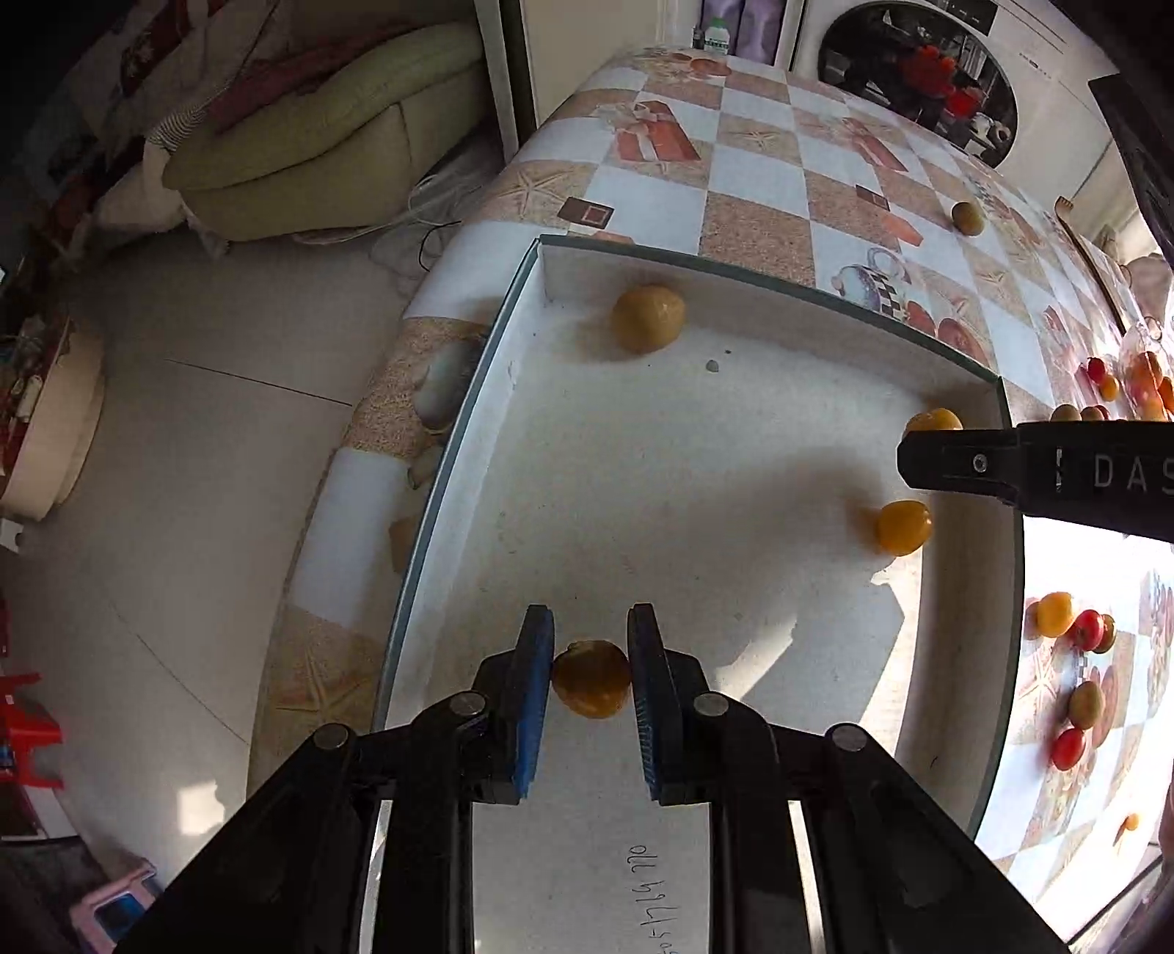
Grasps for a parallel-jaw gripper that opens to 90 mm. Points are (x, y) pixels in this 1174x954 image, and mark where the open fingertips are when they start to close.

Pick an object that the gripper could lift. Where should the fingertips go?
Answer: [[872, 480], [908, 585]]

